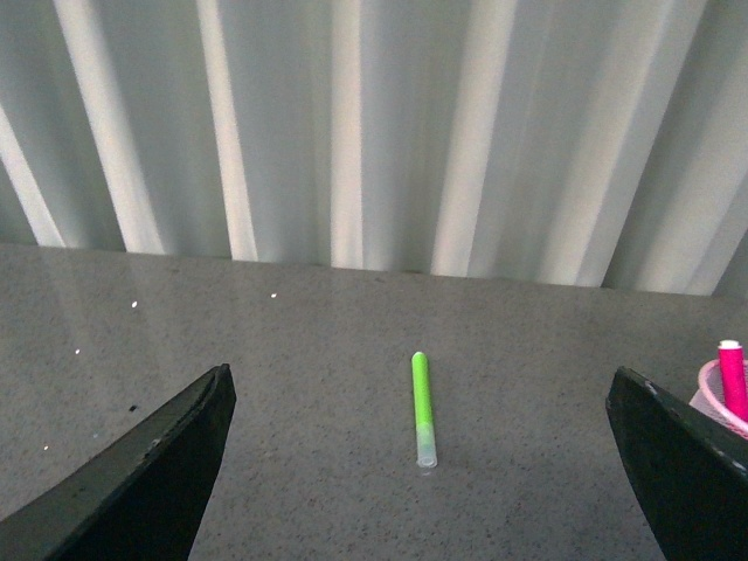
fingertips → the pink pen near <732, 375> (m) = 0.39
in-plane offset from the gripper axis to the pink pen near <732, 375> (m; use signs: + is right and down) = [0.28, 0.18]
